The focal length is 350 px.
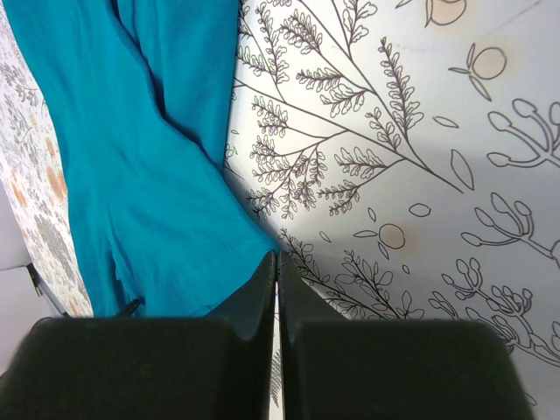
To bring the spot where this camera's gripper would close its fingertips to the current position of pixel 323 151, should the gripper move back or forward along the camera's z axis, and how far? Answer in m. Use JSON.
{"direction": "back", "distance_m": 0.031}

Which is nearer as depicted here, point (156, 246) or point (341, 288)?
point (341, 288)

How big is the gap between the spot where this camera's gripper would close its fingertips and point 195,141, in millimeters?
66

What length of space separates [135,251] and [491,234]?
0.23 meters

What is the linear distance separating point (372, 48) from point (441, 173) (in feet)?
0.13

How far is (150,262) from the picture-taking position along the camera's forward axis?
0.24 m

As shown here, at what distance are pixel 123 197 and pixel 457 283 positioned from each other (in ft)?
0.70

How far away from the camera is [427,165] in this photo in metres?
0.10

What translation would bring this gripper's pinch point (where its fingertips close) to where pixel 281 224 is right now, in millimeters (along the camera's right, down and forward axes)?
(2, -15, -4)

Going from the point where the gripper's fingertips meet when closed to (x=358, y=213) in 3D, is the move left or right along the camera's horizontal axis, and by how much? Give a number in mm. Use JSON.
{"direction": "right", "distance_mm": 28}

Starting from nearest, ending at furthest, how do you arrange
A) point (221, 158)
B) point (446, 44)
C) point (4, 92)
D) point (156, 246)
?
1. point (446, 44)
2. point (221, 158)
3. point (156, 246)
4. point (4, 92)

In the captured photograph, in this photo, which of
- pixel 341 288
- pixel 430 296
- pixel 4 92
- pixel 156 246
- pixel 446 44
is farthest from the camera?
pixel 4 92

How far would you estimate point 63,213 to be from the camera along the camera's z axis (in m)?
0.40

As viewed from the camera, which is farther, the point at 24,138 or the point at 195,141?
the point at 24,138

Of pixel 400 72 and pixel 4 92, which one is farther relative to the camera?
pixel 4 92

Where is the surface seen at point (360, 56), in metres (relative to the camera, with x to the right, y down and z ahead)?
(0.023, -0.045, 0.098)

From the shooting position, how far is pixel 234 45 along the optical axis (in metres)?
0.13

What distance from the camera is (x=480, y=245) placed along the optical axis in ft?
0.31

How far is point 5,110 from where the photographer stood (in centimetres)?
42.1

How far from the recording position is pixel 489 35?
0.250ft

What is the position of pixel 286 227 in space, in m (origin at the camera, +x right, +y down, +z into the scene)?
(0.003, 0.006, 0.144)

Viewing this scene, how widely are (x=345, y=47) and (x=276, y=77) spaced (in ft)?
0.10

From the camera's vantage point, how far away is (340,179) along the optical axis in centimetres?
11.7

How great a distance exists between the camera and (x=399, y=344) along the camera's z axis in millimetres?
33

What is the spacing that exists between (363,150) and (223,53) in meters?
0.07

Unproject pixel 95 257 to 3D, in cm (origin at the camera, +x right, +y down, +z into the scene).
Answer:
(-17.2, 4.1, 31.9)

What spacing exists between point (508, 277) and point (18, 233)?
2.973ft
